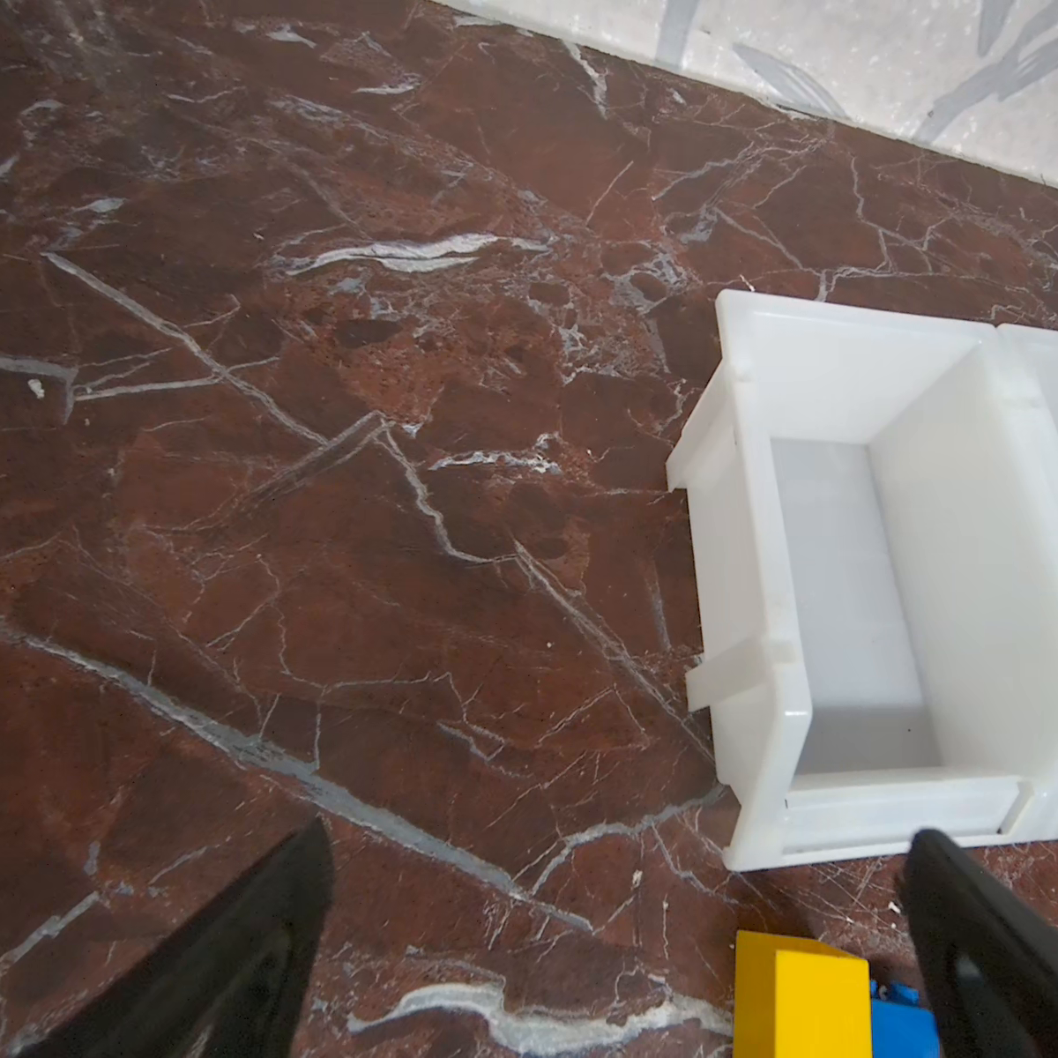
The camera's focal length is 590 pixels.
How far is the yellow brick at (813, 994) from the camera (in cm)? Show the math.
Real span ≈ 4.1 cm
Edge pixels: (736, 994), (868, 994)
Apparent span = 868 - 736 = 132 px
Distance = focal length · real span / apparent span = 590 · 4.1 / 132 = 18.3 cm
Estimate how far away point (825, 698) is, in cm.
24.6
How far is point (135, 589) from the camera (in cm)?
20.8
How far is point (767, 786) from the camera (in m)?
0.179
